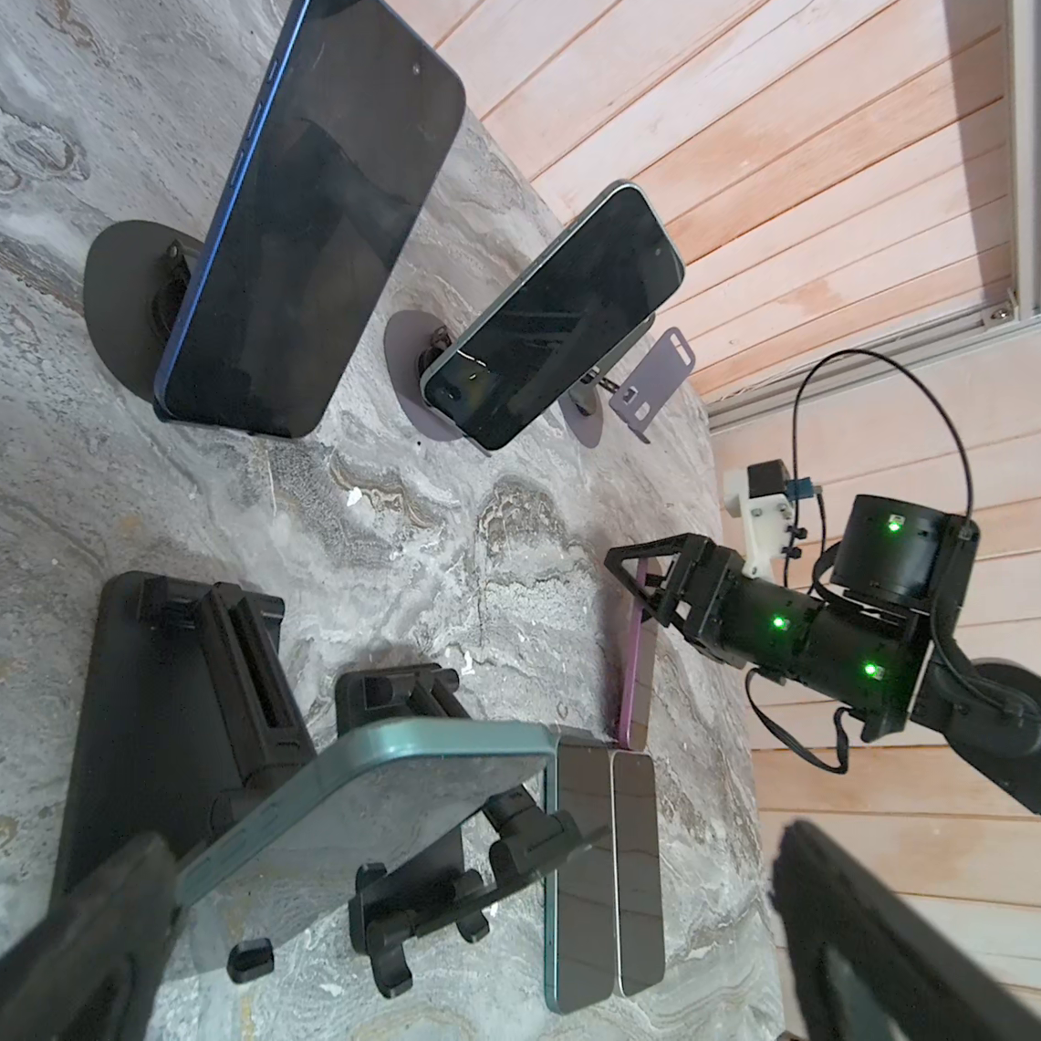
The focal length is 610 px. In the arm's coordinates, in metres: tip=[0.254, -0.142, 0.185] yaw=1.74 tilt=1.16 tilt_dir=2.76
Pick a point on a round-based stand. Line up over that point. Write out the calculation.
Round-based stand: at (140, 263)
Spot straight below the gripper: (265, 840)
Offset right in the picture ≈ -0.023 m
Offset up in the picture ≈ 0.198 m
Picture right, in the arm's axes = (cos(yaw), sin(yaw)) = (cos(1.74), sin(1.74)) = (-0.168, 0.986)
Picture up, in the arm's axes = (-sin(yaw), cos(yaw)) = (-0.986, -0.168)
Move = offset right × picture right + offset up × picture up = -0.023 × (-0.168, 0.986) + 0.198 × (-0.986, -0.168) = (-0.191, -0.056) m
Target = tip + move = (0.254, -0.142) + (-0.191, -0.056) = (0.063, -0.198) m
Length of the move = √((-0.191)² + (-0.056)²) = 0.199 m
Lined up before the move (within 0.02 m)? 0.199 ≥ 0.02, so no
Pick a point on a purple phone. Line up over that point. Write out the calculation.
Purple phone: at (639, 640)
Spot straight below the gripper: (265, 840)
Offset right in the picture ≈ 0.388 m
Offset up in the picture ≈ 0.118 m
Picture right, in the arm's axes = (cos(yaw), sin(yaw)) = (cos(1.74), sin(1.74)) = (-0.168, 0.986)
Picture up, in the arm's axes = (-sin(yaw), cos(yaw)) = (-0.986, -0.168)
Move = offset right × picture right + offset up × picture up = 0.388 × (-0.168, 0.986) + 0.118 × (-0.986, -0.168) = (-0.182, 0.363) m
Target = tip + move = (0.254, -0.142) + (-0.182, 0.363) = (0.072, 0.221) m
Length of the move = √((-0.182)² + 0.363²) = 0.406 m
Lined up before the move (within 0.02 m)? 0.406 ≥ 0.02, so no
